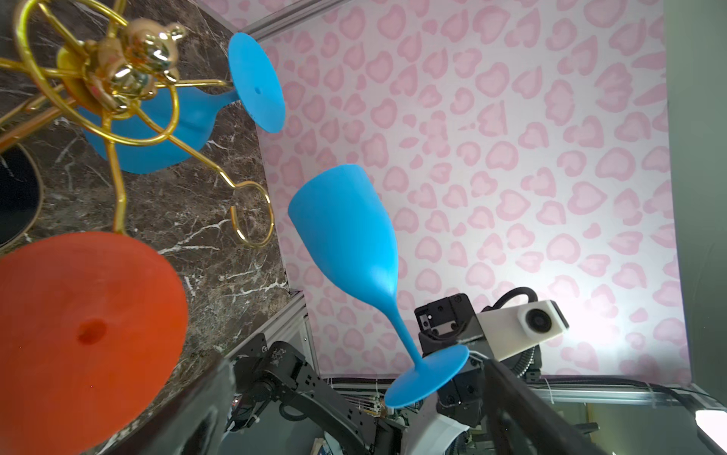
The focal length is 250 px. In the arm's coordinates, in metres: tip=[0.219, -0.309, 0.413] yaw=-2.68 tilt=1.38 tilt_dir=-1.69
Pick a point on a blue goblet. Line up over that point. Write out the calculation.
Blue goblet: at (337, 212)
Going straight down, the gripper lands at: (161, 376)
Gap right in the picture: about 0.061 m
Gap up in the picture: about 0.108 m
Picture right, in the arm's axes = (cos(yaw), sin(yaw)) = (cos(-2.68), sin(-2.68)) = (-0.895, -0.445)
Picture up, in the arm's axes = (-sin(yaw), cos(yaw)) = (0.445, -0.895)
Move = gap right * picture right + gap up * picture up = 0.061 * (-0.895, -0.445) + 0.108 * (0.445, -0.895) = (-0.007, -0.124) m
New position = tip + move = (0.219, -0.309) + (-0.007, -0.124) = (0.212, -0.433) m
Length of the move = sqrt((-0.007)^2 + (-0.124)^2) = 0.124 m
Already lined up (within 0.02 m)? 0.124 >= 0.02, so no
